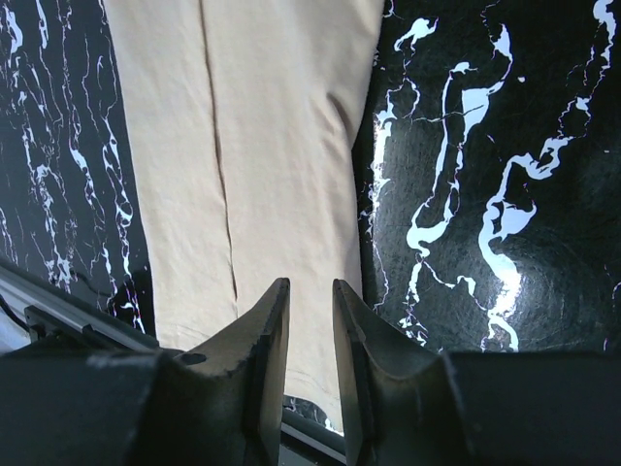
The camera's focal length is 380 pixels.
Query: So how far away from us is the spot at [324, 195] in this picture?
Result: 24.6 centimeters
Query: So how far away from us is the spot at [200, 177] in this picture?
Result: 29.8 centimeters
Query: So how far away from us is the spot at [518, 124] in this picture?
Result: 18.4 centimeters
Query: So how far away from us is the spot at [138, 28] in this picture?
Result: 28.9 centimeters
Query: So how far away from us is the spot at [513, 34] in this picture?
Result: 17.5 centimeters
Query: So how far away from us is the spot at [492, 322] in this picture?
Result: 21.7 centimeters
